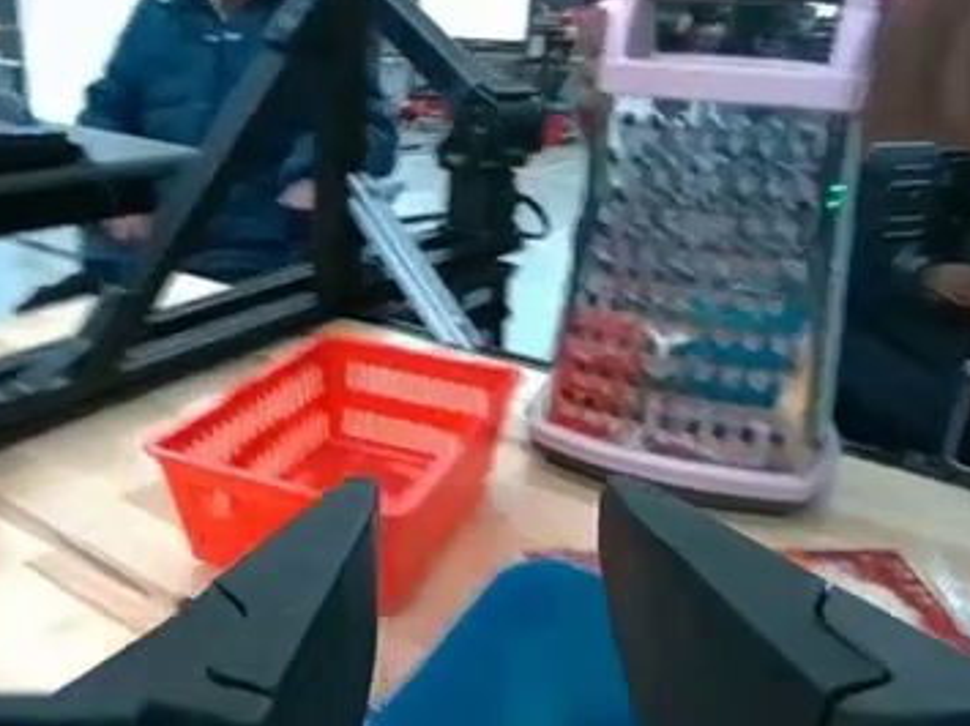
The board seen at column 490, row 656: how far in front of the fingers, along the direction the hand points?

0.111 m

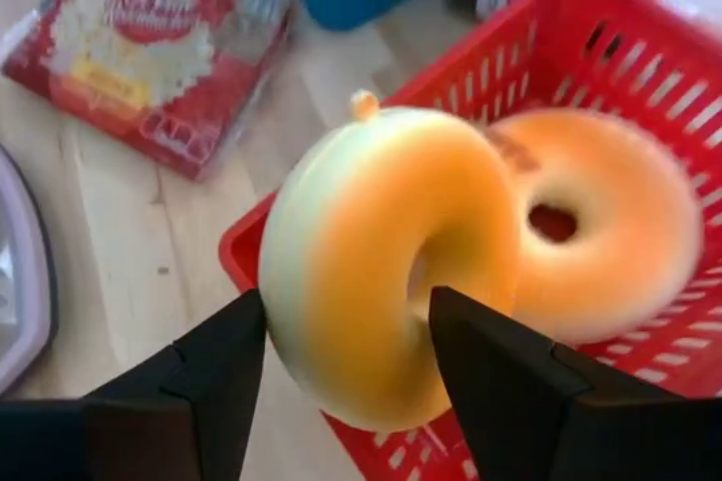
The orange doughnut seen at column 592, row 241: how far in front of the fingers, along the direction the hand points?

0.029 m

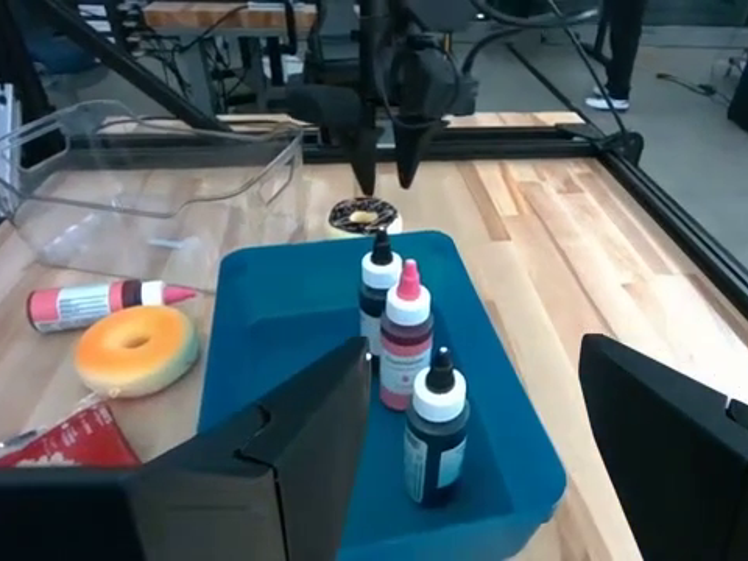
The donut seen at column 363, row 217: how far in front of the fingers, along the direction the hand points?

0.418 m

